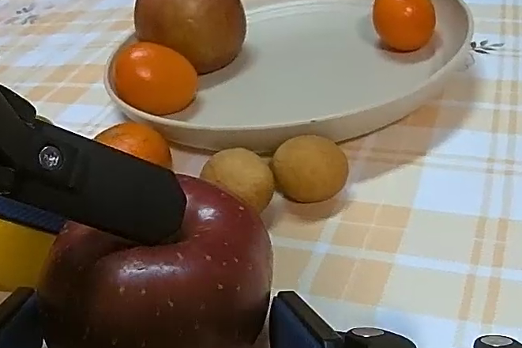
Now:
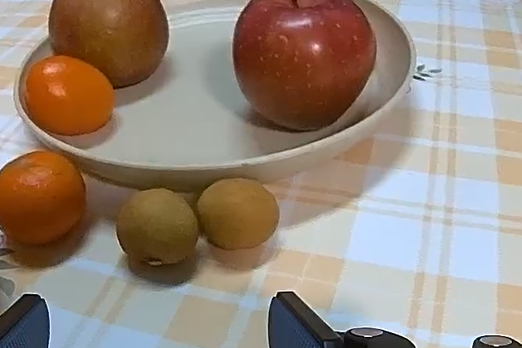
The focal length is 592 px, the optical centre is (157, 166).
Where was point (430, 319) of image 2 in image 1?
[491, 256]
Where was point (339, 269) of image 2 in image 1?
[407, 216]
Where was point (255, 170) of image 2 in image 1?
[324, 127]
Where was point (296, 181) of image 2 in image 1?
[366, 144]
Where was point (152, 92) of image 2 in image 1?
[234, 75]
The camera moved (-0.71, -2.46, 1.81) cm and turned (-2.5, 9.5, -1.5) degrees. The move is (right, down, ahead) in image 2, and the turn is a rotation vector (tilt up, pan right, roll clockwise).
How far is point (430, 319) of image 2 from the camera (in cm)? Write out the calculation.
Match in image 1: (491, 256)
Lens distortion: too large to triangulate
Depth by eye ≈ 17.2 cm
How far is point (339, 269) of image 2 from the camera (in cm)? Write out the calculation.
Match in image 1: (407, 216)
Lens distortion: too large to triangulate
Depth by eye ≈ 19.7 cm
